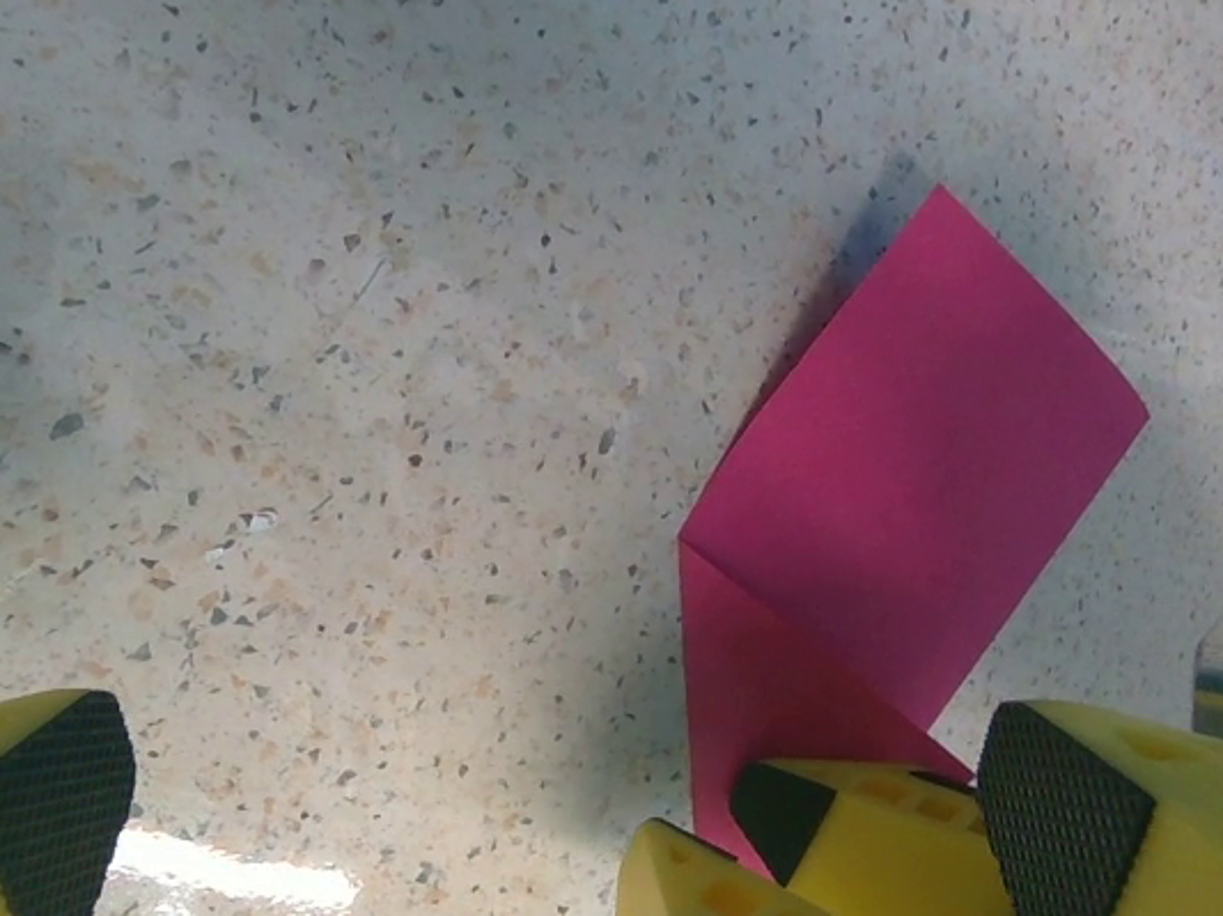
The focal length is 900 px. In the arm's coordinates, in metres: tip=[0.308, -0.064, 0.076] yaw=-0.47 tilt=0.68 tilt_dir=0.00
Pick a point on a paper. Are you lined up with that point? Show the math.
Paper: pixel (875, 524)
Going straight down, the gripper lands at: (318, 556)
Error right in the image ≈ 0.137 m
Error up in the image ≈ -0.017 m, ignoring height (the point only appears above the landing spot because of the viewpoint)
Image right, in the arm's axes = (cos(yaw), sin(yaw)) = (cos(-0.47), sin(-0.47)) = (0.892, -0.453)
Image up, in the arm's axes = (-sin(yaw), cos(yaw)) = (0.453, 0.892)
Move = error right * image right + error up * image up = 0.137 * (0.892, -0.453) + (-0.017) * (0.453, 0.892) = (0.115, -0.077) m
Goal = tip + move = (0.308, -0.064) + (0.115, -0.077) = (0.423, -0.141) m
Distance to move = sqrt(0.115^2 + (-0.077)^2) = 0.138 m
Lined up (within 0.02 m)? 0.138 >= 0.02, so no
